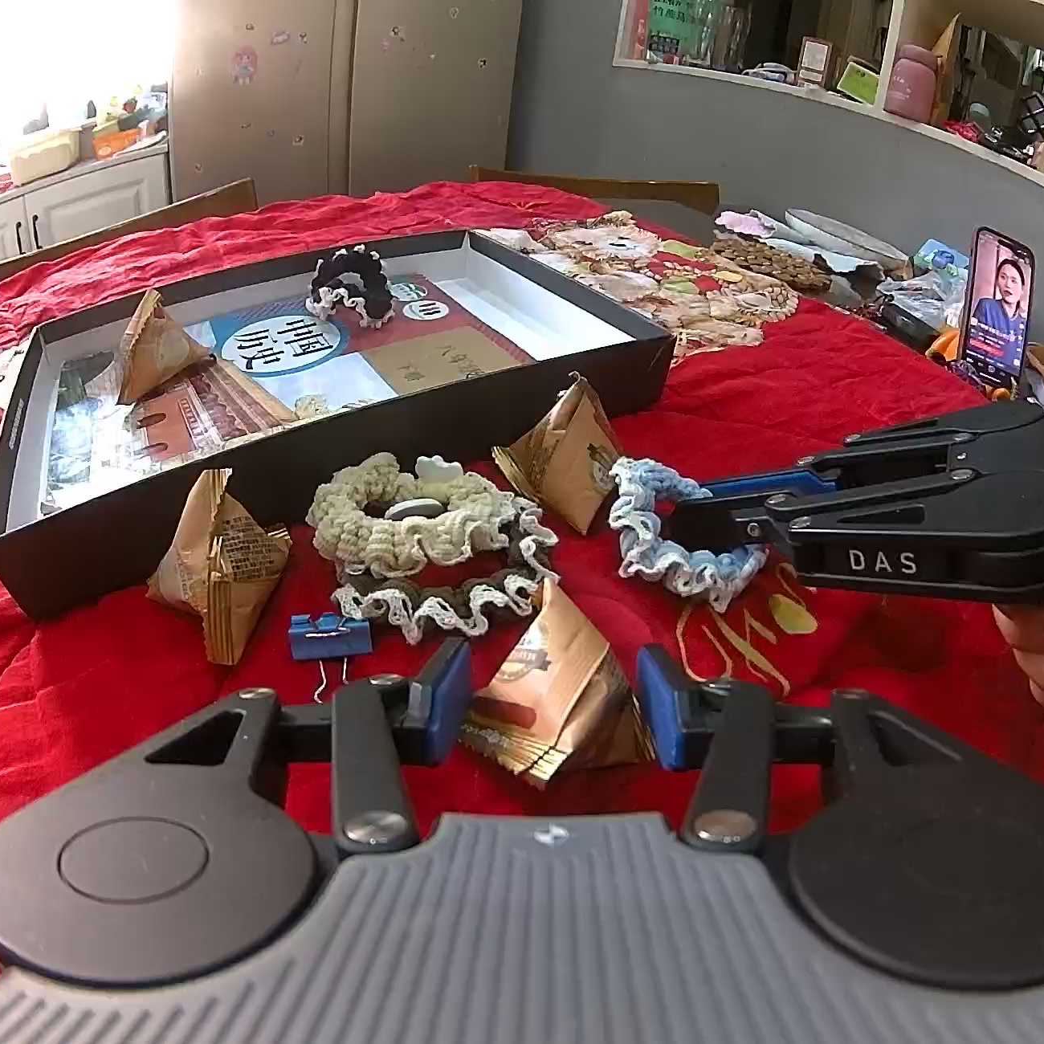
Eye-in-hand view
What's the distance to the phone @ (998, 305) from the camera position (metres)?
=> About 0.408 m.
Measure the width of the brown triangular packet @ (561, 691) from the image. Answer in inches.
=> About 1.5 in.
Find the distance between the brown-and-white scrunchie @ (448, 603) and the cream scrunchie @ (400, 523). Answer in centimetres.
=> About 3.1 cm.
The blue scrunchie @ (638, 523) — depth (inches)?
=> About 7.9 in.
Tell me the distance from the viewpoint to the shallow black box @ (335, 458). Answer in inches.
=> About 8.2 in.
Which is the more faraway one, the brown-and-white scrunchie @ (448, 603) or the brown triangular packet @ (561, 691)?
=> The brown-and-white scrunchie.
